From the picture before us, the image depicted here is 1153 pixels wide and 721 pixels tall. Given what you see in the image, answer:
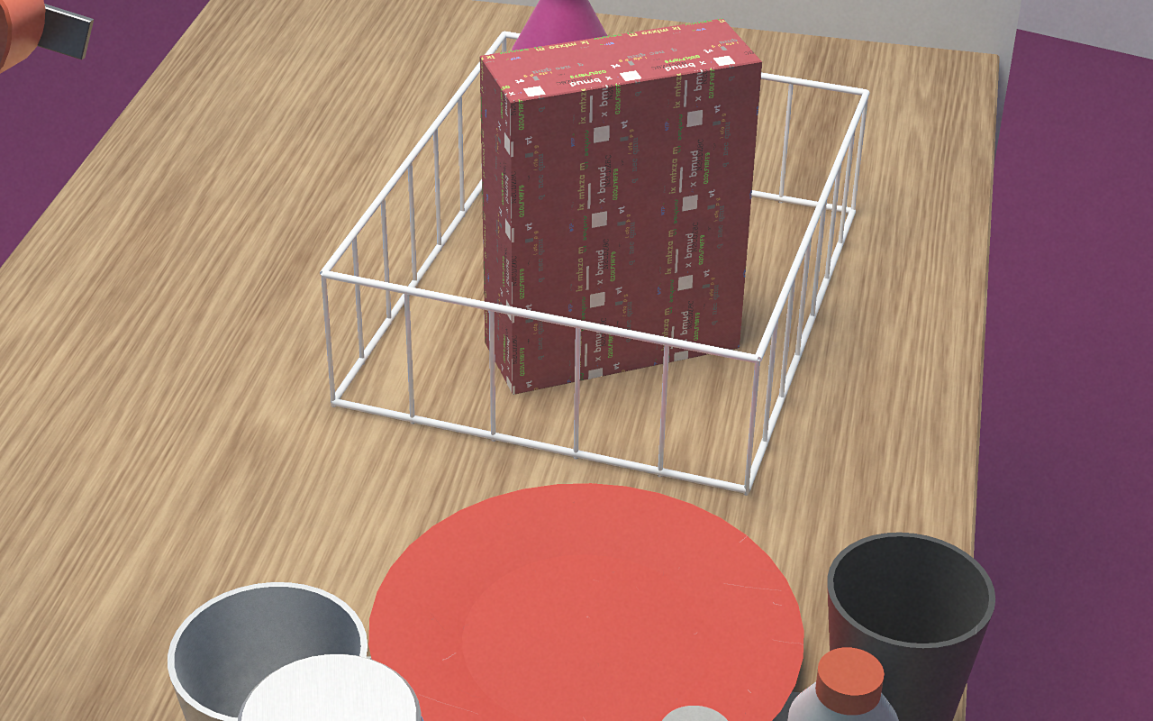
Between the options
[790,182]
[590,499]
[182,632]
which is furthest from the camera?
[790,182]

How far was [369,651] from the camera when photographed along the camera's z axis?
1.042 m

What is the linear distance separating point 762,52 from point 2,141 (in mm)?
1921

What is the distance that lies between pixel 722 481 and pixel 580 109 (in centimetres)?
23.4

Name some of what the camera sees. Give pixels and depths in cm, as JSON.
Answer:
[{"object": "plate", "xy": [587, 611], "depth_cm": 106.2}]

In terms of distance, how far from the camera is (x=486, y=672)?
1025 millimetres

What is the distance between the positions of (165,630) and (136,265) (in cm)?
36.1

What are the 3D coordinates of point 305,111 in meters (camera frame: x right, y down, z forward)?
(-0.210, -0.193, 1.507)

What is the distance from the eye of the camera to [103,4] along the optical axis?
11.710ft

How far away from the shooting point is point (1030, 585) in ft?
7.749

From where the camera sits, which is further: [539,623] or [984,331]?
[984,331]

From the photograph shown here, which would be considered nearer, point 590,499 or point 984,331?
point 590,499

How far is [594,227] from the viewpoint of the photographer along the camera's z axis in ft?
3.833

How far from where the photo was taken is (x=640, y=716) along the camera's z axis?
1.001 meters

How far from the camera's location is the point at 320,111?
1.508m

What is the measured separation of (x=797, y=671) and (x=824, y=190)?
35.0cm

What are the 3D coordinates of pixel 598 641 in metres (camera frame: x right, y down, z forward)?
(0.012, 0.151, 1.044)

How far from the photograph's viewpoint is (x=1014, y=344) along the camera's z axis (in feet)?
9.053
